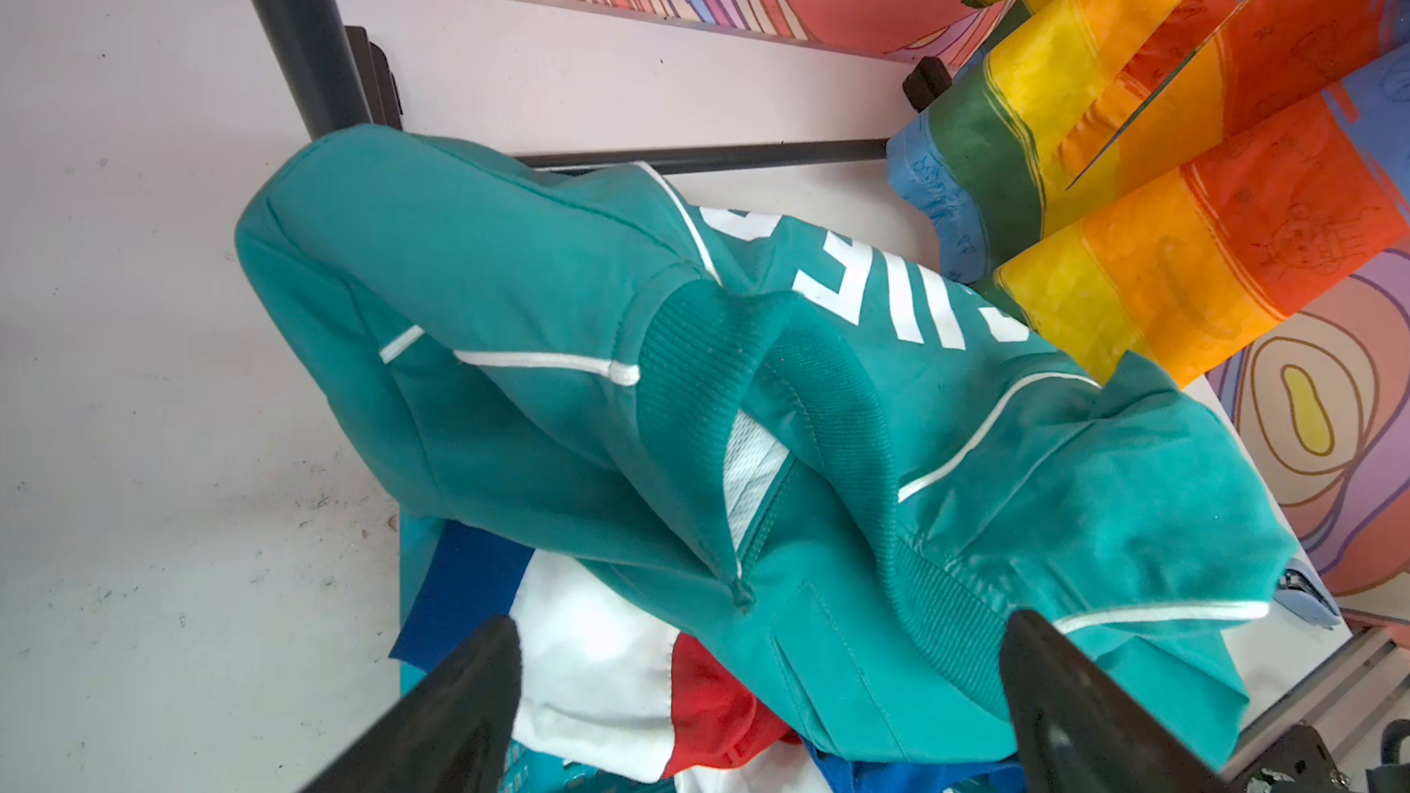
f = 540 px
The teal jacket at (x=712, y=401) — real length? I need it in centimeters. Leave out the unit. 40.8
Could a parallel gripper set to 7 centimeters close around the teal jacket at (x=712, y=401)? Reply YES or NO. NO
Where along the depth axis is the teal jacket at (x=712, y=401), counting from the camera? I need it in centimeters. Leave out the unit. 12.5
